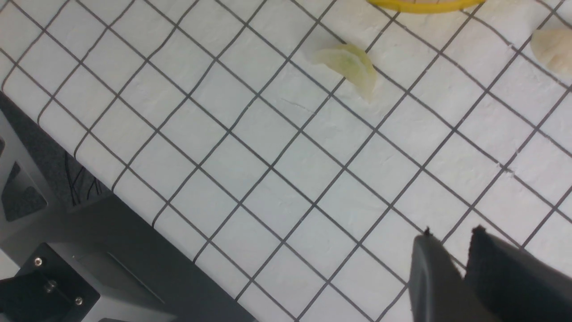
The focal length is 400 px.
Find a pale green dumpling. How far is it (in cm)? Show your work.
Position in the image: (348, 65)
Edge pixels: (327, 48), (376, 84)
Span in pixels = √((376 − 327)² + (84 − 48)²) = 61 px
True span ≈ 5.0 cm
Depth = focal length × true span ÷ span in pixels = 400 × 5.0 ÷ 61 = 32.8 cm
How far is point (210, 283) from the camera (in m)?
0.446
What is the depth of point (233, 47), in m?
0.359
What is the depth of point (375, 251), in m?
0.329
